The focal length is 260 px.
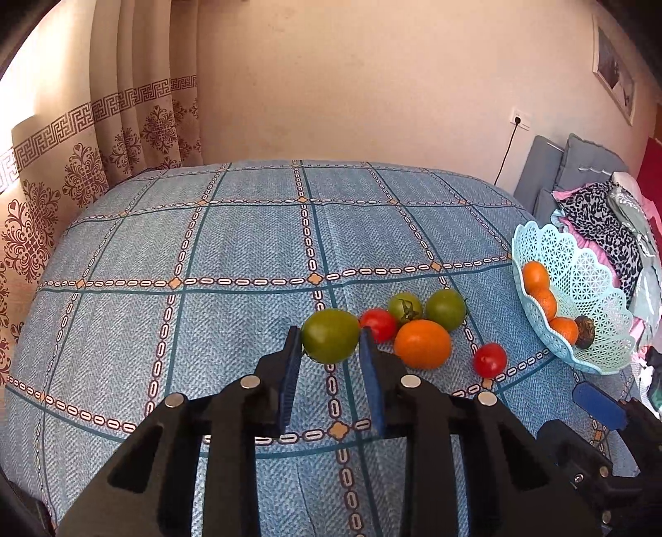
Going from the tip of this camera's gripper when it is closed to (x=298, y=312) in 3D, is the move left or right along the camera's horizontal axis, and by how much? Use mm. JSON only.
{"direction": "left", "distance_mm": 24}

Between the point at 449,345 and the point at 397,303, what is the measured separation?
50mm

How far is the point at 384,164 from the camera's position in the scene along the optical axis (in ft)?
1.48

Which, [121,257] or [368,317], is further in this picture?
[121,257]

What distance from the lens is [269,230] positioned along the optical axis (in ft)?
0.86

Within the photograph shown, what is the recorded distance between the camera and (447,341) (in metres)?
0.16

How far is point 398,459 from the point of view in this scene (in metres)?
0.12

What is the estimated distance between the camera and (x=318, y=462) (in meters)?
0.12

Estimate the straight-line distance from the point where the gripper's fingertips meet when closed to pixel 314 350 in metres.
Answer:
0.01

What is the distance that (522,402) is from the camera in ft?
0.48

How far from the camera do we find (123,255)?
0.684 ft

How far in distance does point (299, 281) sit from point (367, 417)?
0.413 feet

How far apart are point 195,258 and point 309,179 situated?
213 mm

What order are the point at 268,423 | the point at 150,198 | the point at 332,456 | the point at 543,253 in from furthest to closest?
the point at 150,198 > the point at 543,253 > the point at 332,456 > the point at 268,423

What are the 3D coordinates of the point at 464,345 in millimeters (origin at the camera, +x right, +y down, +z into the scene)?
(117, 63, 189)

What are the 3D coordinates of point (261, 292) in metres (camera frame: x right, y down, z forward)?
(-0.056, 0.018, 0.208)

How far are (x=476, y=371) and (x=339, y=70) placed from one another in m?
1.05

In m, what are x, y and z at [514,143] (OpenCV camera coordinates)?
(1.030, -0.705, 0.991)

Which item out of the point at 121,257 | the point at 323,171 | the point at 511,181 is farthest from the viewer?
the point at 511,181

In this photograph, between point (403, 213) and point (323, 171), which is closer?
point (403, 213)

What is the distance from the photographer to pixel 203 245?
0.759 feet

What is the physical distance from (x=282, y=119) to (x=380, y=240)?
34.46 inches

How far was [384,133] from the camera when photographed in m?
0.97

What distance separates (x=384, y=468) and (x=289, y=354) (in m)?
0.10

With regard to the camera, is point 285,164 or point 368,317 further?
point 285,164

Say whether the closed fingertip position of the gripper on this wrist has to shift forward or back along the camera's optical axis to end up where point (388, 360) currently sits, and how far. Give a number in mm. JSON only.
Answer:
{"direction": "back", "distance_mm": 38}

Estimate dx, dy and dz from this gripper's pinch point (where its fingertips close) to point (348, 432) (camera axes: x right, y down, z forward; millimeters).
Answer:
(13, 65, 5)
